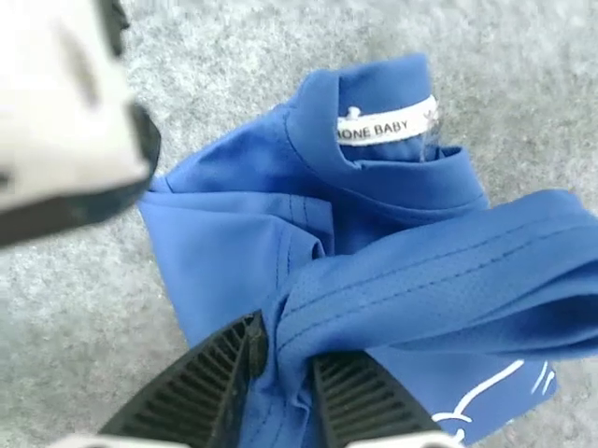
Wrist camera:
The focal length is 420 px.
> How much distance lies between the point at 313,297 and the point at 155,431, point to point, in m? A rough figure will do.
0.05 metres
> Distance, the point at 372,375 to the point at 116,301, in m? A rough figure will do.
0.13 metres
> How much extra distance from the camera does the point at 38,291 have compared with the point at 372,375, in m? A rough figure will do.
0.08 metres
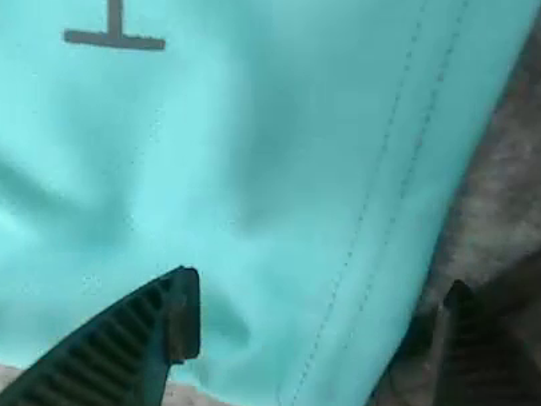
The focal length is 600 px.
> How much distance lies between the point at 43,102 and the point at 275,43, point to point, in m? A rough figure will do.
0.05 metres
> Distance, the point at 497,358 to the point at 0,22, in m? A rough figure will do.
0.10 metres
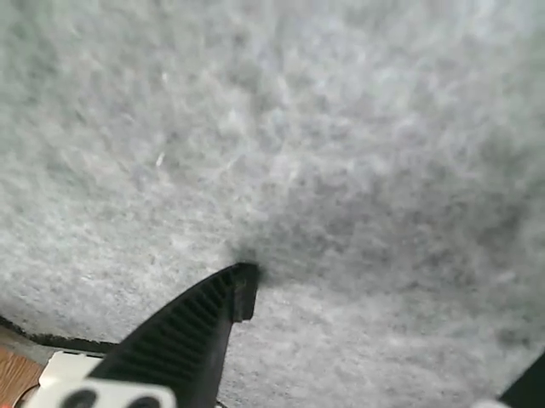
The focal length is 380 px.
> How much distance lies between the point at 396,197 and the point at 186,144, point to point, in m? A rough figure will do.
0.04 metres
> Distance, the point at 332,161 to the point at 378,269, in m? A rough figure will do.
0.04 metres
